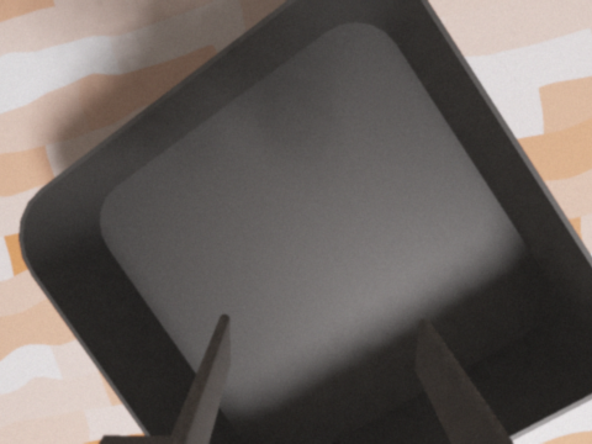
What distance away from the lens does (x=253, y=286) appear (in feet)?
0.83

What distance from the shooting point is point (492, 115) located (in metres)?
0.17

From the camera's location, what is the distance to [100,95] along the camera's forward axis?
0.828ft

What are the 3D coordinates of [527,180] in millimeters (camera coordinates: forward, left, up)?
(180, -96, 17)

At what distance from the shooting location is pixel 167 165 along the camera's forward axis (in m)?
0.25

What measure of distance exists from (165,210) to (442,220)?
0.16 m

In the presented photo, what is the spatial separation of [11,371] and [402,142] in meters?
0.29

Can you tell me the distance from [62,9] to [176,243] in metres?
0.15

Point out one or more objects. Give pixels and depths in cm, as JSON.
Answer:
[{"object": "bin", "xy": [326, 241], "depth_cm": 24.7}]

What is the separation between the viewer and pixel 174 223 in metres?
0.25

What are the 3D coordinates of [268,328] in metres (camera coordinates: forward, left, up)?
(0.257, 0.017, -0.064)

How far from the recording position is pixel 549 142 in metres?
0.23

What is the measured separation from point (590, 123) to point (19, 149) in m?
0.33

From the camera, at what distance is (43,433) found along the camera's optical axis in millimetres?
284

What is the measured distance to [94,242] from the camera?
249mm
